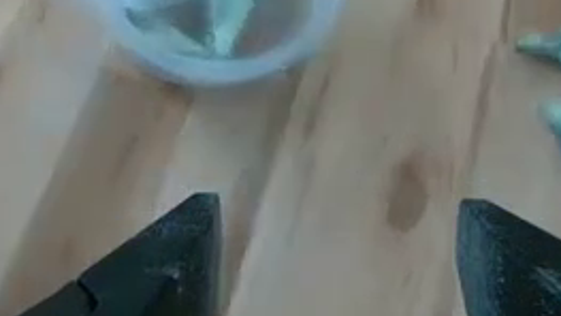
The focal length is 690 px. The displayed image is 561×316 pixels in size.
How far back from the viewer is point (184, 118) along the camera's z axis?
31.2 centimetres

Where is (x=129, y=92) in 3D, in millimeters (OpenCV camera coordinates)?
(-68, -29, 309)

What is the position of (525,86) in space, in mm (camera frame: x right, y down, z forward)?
(130, -38, 363)

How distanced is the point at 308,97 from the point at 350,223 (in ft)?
0.206

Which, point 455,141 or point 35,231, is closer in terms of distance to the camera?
point 35,231

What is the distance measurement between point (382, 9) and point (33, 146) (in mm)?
184

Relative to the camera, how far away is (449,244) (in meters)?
0.326

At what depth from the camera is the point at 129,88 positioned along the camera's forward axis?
310mm

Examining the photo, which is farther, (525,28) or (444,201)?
(525,28)

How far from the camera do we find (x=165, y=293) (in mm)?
75

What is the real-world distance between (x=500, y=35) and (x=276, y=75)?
0.129 m

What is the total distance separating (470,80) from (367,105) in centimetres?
6.0

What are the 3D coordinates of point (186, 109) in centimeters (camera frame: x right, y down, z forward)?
(-4.2, -2.2, 31.3)

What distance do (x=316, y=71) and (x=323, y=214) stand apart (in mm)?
70

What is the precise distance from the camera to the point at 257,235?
1.003 feet

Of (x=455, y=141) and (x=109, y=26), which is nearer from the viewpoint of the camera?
(x=109, y=26)

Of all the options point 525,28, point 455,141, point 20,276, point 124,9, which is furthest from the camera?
point 525,28

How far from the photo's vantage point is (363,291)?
1.017ft

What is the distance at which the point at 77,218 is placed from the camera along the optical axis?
0.948ft

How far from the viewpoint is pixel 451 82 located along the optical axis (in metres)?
0.352

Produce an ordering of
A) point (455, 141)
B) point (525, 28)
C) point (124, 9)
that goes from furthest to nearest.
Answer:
point (525, 28), point (455, 141), point (124, 9)

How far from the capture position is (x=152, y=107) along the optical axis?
1.017ft

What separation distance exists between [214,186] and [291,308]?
62 mm
